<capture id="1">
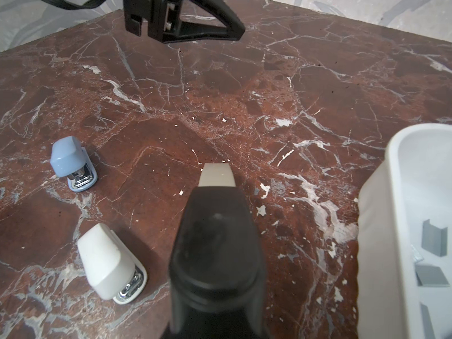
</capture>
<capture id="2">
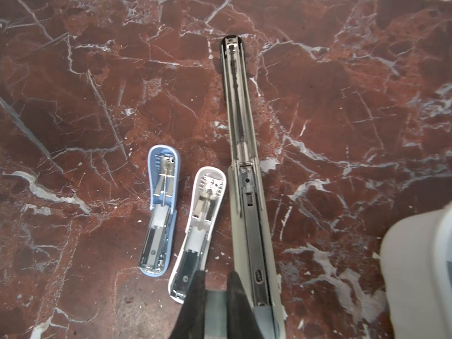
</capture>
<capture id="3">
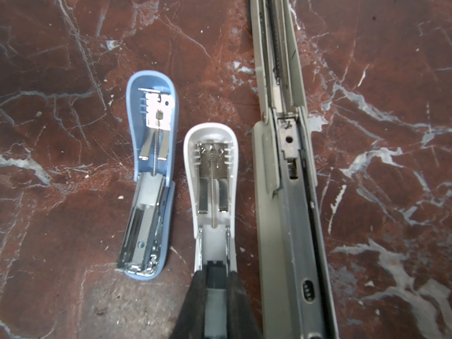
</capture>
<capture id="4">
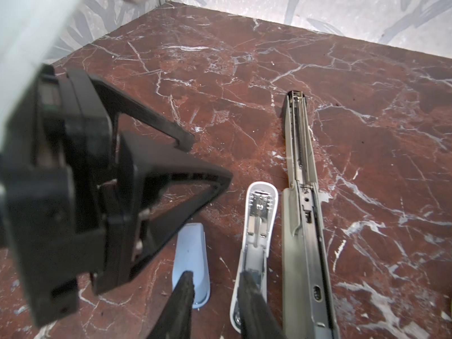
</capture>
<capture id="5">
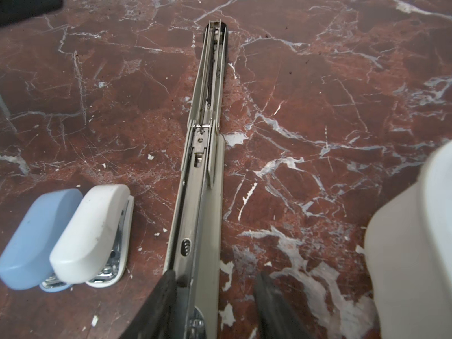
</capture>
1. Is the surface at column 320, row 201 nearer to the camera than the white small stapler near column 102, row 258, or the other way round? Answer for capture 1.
The white small stapler near column 102, row 258
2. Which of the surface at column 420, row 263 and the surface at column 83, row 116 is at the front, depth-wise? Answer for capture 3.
The surface at column 420, row 263
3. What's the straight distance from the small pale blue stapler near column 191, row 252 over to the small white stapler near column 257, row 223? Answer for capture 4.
0.062 m
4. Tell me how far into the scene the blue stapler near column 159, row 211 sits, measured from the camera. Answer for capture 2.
0.174 m
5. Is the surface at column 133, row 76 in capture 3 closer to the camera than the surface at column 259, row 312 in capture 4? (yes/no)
No
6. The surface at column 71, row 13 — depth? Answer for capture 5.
0.301 m
